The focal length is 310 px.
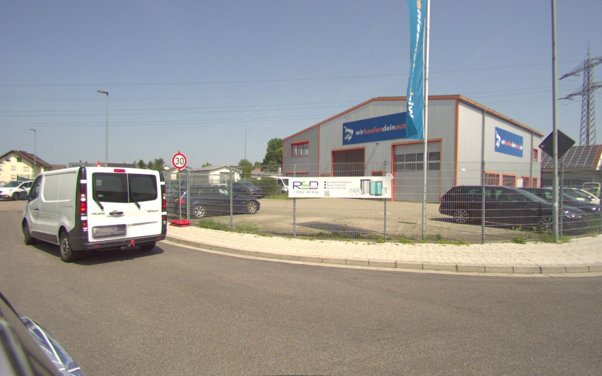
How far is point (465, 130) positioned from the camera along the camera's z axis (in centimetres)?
2261

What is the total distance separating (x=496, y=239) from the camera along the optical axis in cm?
853

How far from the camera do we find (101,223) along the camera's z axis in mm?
5807

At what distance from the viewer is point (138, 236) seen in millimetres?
6312

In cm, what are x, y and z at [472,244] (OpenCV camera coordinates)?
(433, 139, 771)

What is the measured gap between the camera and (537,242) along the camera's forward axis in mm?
7999

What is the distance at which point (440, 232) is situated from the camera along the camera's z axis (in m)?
9.84

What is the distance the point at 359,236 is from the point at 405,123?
731 inches

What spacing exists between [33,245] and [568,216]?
46.5 feet

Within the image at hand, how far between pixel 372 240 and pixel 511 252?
3149 mm

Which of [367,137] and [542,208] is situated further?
[367,137]

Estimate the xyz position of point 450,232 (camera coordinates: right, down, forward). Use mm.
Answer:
(4757, 1385, 9669)

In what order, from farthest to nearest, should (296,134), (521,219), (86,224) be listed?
1. (296,134)
2. (521,219)
3. (86,224)

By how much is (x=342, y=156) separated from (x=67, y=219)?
30.5m

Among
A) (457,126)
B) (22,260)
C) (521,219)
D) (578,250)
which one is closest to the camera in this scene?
(22,260)

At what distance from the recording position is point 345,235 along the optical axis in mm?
8918

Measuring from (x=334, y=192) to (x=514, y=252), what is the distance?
435 centimetres

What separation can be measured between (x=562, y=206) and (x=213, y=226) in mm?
10193

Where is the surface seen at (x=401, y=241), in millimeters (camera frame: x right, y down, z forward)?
(2816, 1418, 8407)

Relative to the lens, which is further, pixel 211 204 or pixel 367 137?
pixel 367 137

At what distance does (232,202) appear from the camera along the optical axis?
10.2m

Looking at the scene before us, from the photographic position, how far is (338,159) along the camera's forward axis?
34.5 m

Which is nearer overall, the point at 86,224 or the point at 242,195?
the point at 86,224
